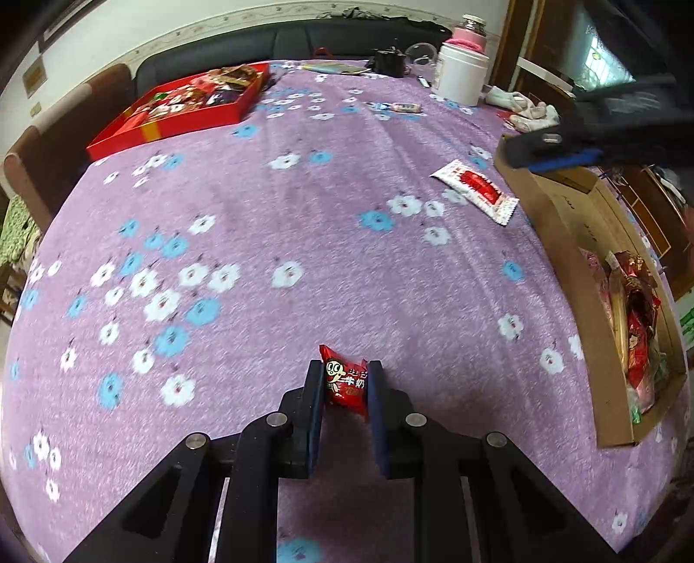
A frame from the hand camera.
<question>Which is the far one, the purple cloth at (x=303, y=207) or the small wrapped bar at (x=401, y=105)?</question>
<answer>the small wrapped bar</answer>
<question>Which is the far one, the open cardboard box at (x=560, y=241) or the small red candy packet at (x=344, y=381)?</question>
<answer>the open cardboard box</answer>
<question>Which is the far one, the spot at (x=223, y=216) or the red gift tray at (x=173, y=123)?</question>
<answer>the red gift tray at (x=173, y=123)</answer>
